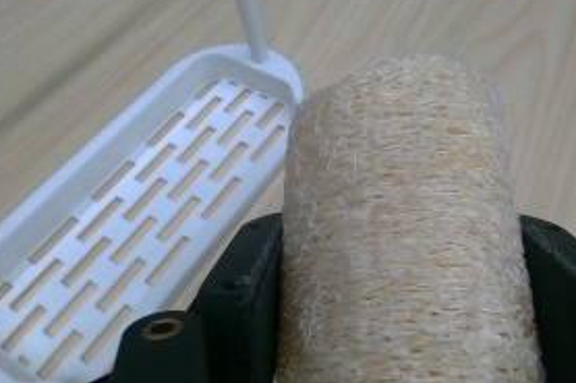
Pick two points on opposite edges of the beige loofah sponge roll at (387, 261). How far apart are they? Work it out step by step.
Real size ~ 3.7 cm
Opposite edges: (284, 261), (523, 261)
Size in the image = 523 - 284 = 239 px
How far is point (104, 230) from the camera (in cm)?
17.5
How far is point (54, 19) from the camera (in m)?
0.243
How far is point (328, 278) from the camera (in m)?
0.063
